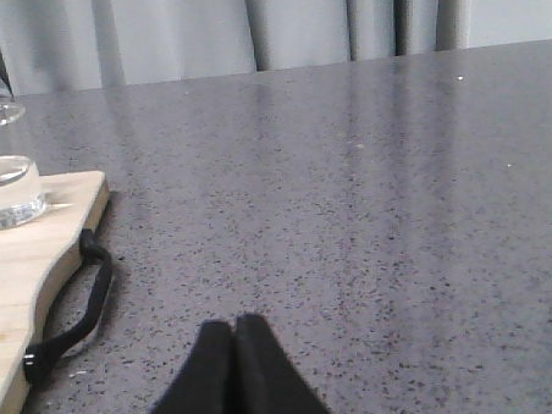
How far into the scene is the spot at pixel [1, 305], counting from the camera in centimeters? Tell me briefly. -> 26.0 cm or so.
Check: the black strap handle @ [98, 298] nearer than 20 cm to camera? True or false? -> False.
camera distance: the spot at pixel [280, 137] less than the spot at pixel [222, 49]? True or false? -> True.
